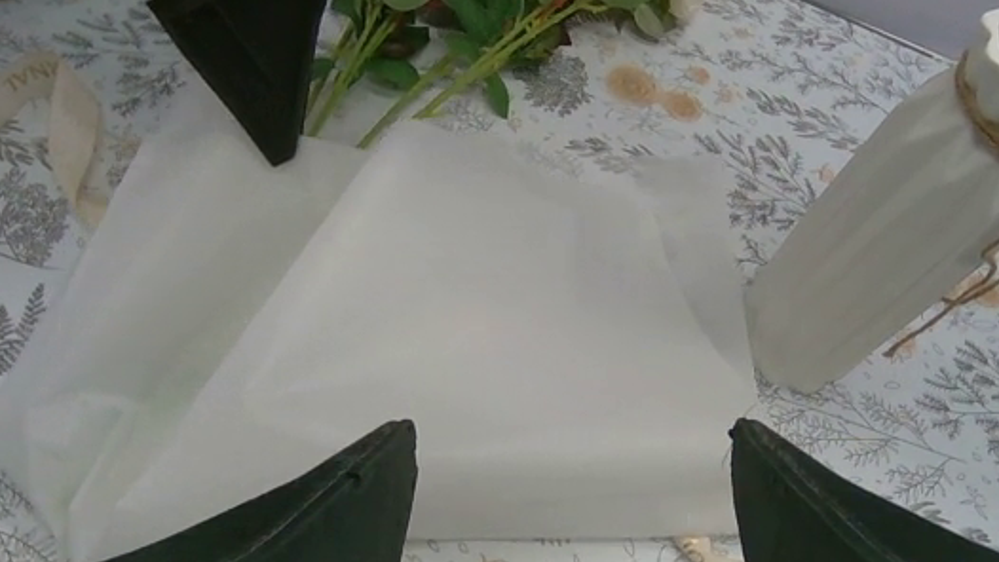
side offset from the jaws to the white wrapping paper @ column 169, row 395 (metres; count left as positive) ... +0.201
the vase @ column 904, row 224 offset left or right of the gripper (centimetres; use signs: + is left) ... -14.5
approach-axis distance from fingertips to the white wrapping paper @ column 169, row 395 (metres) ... 0.133
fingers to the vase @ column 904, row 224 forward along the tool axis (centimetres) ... 17.1
